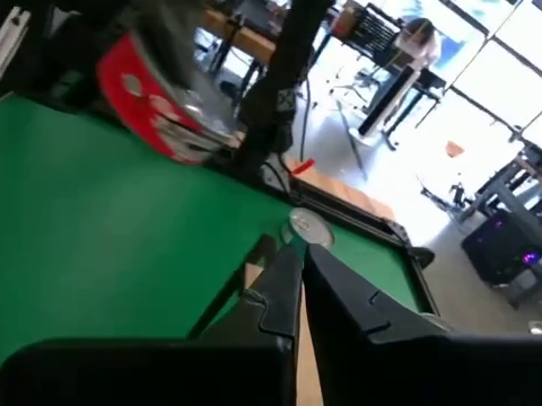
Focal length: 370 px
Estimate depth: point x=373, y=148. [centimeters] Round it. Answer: It's 430 centimeters away.
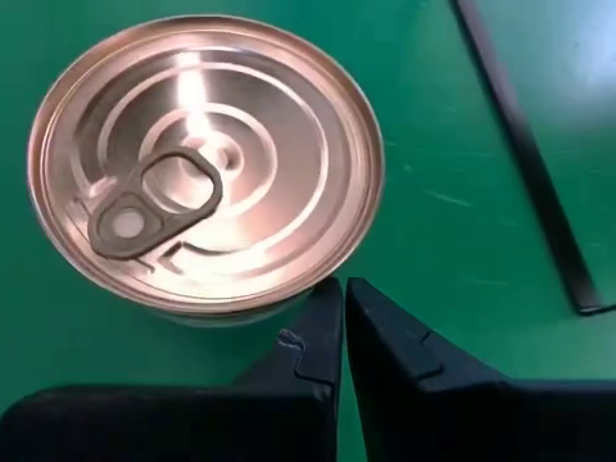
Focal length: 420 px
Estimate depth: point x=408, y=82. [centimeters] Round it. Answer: It's 18 centimeters away.
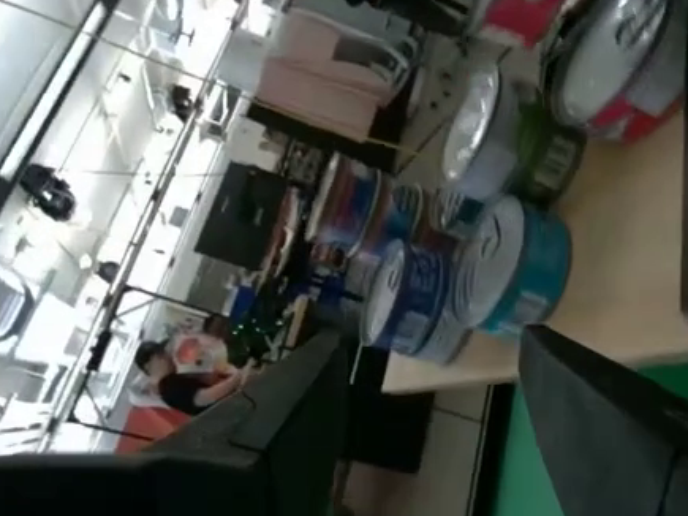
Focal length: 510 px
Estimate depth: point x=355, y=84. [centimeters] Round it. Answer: It's 474 centimeters away.
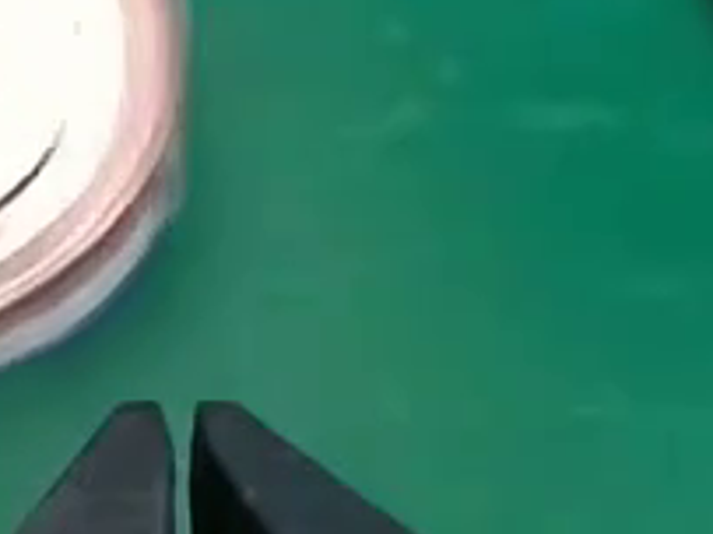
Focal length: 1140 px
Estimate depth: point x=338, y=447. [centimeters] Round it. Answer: It's 19 centimeters away.
